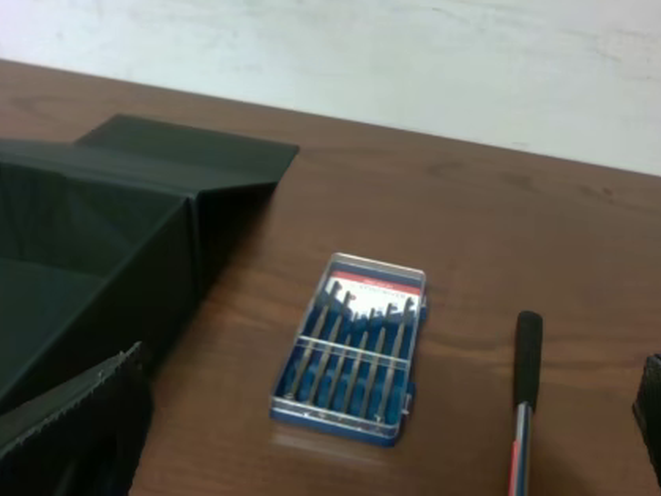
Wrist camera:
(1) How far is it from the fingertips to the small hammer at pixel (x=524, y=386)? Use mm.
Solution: Estimated at 239 millimeters.
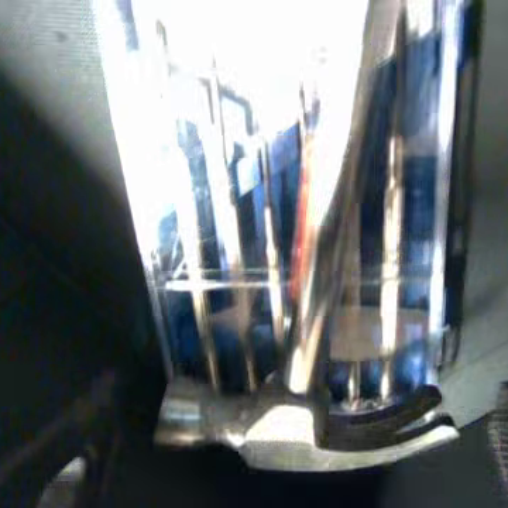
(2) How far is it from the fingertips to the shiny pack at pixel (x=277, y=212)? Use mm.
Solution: Estimated at 47 millimeters.
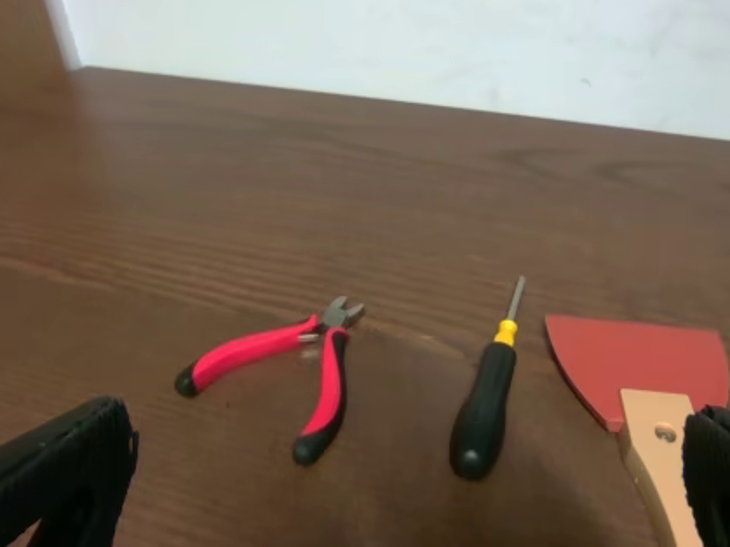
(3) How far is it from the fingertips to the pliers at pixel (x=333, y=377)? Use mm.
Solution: Estimated at 199 millimeters.
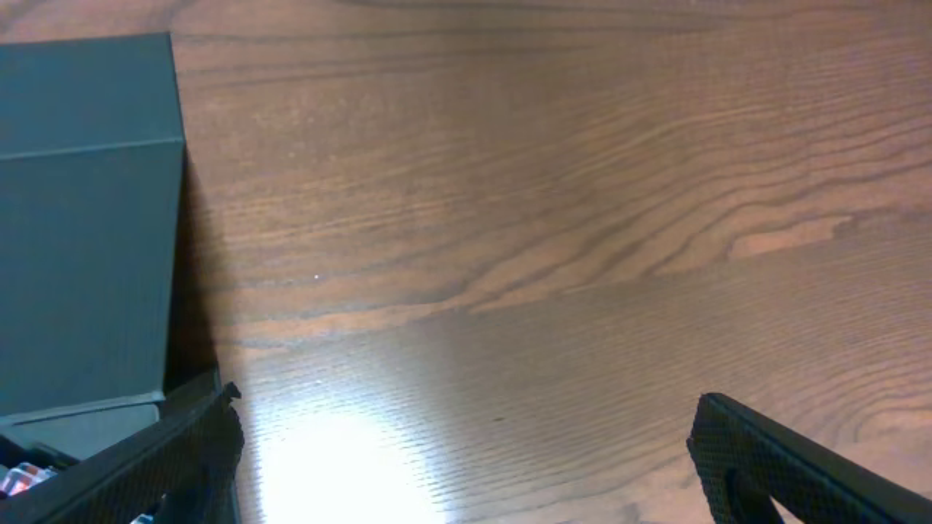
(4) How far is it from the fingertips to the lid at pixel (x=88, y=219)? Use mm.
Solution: Estimated at 333 millimeters.
